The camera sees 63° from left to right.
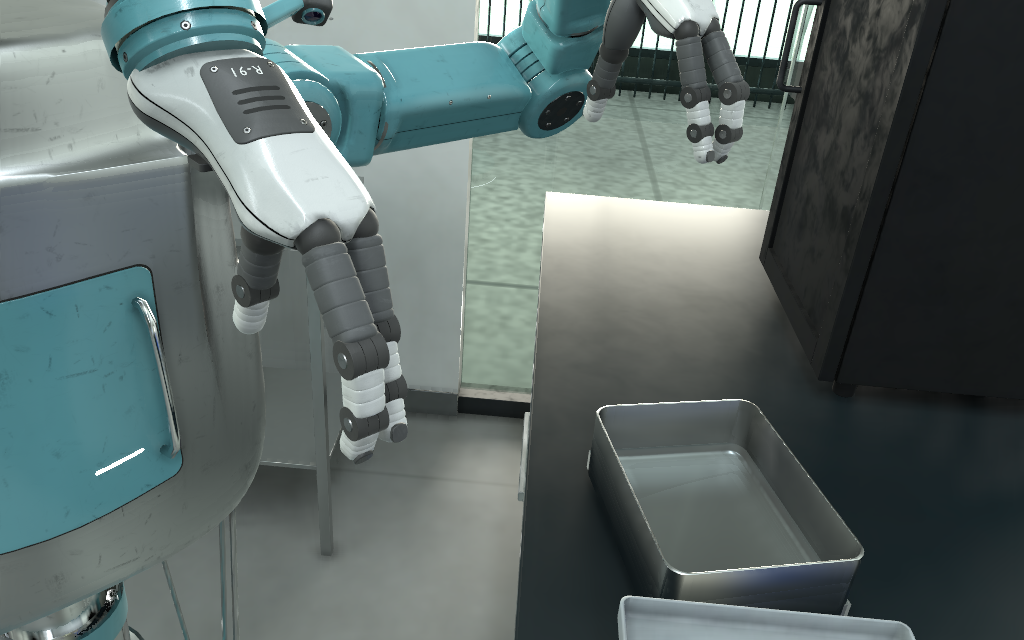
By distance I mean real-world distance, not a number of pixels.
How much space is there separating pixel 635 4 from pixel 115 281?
1.394 ft

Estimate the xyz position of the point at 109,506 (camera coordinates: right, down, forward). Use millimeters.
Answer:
(-311, 144, 648)

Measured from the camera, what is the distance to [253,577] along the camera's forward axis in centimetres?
190.5

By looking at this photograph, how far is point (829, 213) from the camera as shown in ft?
3.80

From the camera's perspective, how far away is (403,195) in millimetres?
2192

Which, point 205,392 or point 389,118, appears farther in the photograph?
point 389,118

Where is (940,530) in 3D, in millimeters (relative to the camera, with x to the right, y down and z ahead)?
(472, 232, 925)

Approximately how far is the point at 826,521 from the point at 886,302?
0.37 metres

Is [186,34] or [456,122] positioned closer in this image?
[186,34]

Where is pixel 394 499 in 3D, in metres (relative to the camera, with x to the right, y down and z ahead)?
(-0.303, 0.463, 2.167)

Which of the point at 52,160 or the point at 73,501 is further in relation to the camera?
the point at 73,501

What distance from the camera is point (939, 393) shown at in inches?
46.41

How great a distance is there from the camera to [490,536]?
2.07 meters

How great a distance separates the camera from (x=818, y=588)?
29.88 inches

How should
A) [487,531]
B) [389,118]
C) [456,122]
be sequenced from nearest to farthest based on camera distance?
[389,118] → [456,122] → [487,531]

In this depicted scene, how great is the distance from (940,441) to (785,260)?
38.3 cm

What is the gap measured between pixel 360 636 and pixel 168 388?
1306mm

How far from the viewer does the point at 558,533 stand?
0.88 metres

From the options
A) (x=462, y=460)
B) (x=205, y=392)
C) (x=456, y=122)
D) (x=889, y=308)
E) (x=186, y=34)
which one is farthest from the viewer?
(x=462, y=460)

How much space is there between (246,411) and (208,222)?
6.95 inches

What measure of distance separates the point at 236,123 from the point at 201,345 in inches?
15.40

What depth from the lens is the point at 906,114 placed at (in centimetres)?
95.1

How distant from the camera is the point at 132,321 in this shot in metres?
0.62
